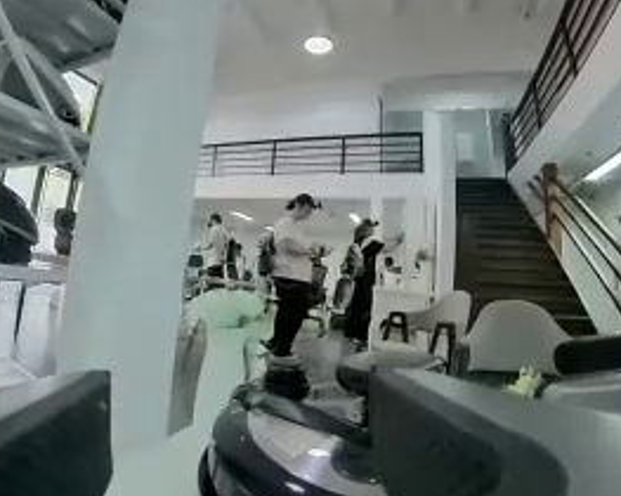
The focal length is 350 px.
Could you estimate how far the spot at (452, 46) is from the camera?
~597.3 cm.

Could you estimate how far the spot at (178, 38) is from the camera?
~86.7 cm.

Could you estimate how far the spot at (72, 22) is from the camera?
~88.5 cm.

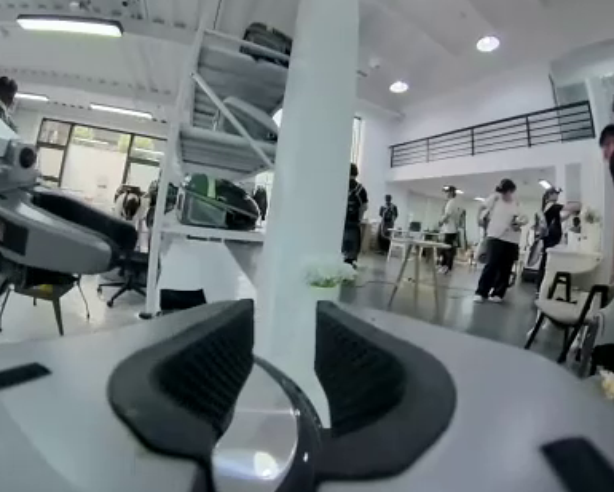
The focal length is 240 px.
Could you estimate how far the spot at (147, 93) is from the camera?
~307.3 cm.

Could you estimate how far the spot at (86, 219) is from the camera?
~15.9 cm.

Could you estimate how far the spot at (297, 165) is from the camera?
~82.6 cm.

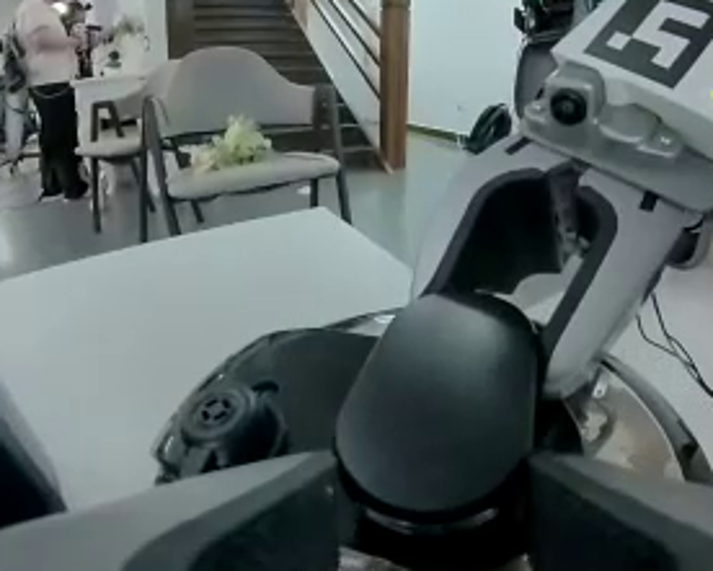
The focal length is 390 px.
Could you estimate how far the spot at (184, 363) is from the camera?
~28.6 cm.

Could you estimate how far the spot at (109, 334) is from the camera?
~32.4 cm.

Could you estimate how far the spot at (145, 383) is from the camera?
~26.9 cm.

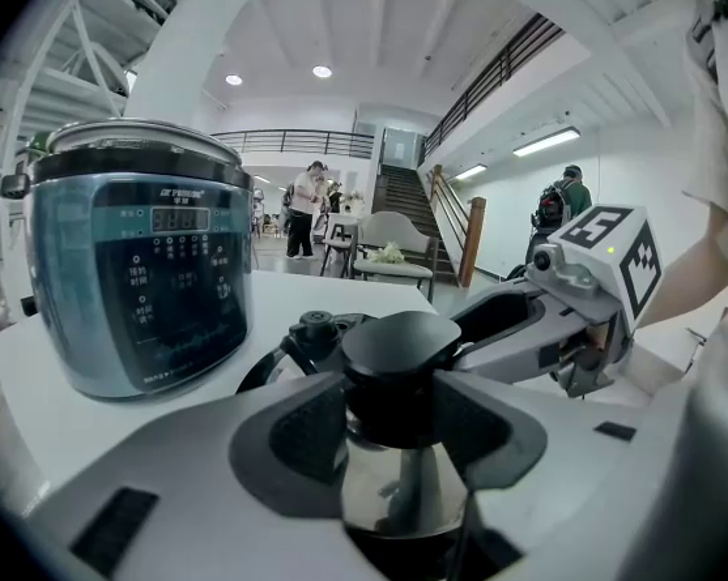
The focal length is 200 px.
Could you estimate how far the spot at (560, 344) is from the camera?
~8.5 cm.

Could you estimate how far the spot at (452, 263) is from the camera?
~296.6 cm.

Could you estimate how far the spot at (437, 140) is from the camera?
~404.5 cm.

